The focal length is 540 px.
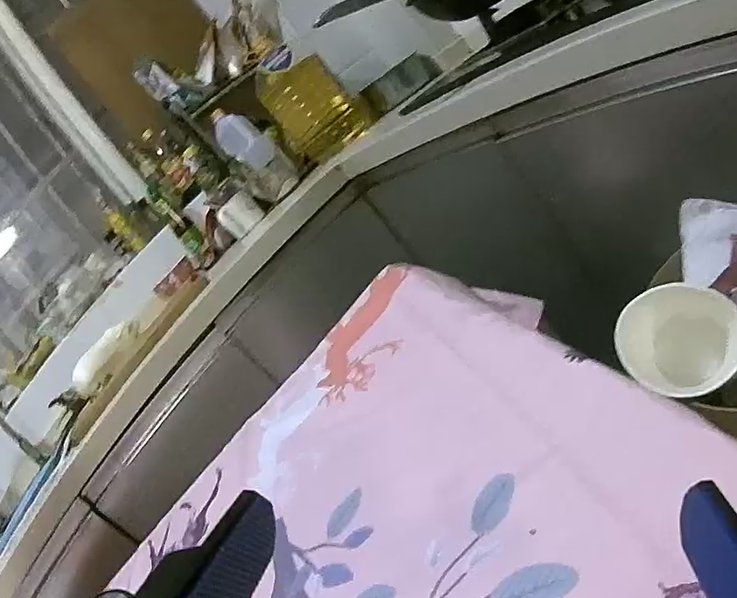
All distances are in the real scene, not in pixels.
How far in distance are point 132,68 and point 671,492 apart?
162.4cm

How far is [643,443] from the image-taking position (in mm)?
241

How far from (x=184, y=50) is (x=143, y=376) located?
1044 millimetres

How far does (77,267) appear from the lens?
1.274m

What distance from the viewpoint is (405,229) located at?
101.6cm

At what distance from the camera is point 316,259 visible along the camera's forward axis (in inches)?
38.75

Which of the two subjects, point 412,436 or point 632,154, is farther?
point 632,154

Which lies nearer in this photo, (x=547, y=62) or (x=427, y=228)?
(x=547, y=62)

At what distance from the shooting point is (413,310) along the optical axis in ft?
1.755

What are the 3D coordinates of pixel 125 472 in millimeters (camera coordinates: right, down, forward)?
(-416, 271, 797)

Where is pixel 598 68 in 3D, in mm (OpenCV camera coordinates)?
(228, -249, 489)

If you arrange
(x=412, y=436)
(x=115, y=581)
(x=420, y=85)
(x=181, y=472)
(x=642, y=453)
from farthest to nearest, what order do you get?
(x=420, y=85), (x=181, y=472), (x=115, y=581), (x=412, y=436), (x=642, y=453)

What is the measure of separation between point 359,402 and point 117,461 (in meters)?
0.543

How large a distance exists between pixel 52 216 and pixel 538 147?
1311mm

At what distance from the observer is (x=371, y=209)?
103.8 centimetres

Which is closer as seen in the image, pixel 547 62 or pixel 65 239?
pixel 547 62

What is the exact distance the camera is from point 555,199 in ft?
2.274

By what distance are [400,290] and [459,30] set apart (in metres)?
0.929

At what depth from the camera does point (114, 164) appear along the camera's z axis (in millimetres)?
1353

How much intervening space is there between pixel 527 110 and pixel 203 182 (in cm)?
84.8

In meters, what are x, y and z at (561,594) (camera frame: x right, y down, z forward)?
(0.088, 0.142, 0.216)

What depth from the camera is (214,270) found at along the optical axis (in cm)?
110.9

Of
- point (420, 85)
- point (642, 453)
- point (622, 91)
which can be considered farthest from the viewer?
point (420, 85)
